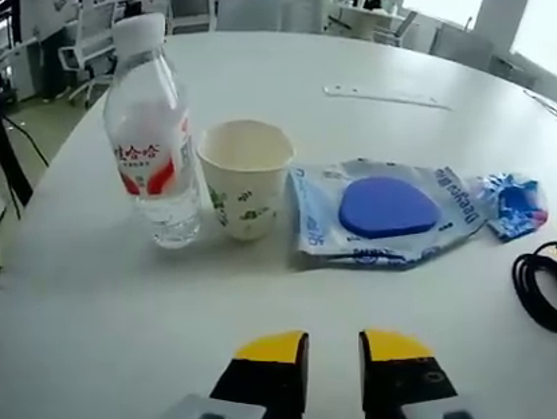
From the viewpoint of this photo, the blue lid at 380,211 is 25.7cm away.
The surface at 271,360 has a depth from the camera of 8.8cm.
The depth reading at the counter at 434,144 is 38.8cm.
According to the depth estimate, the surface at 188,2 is 196.7cm from the camera.
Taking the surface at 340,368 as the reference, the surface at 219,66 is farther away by 39.7cm.
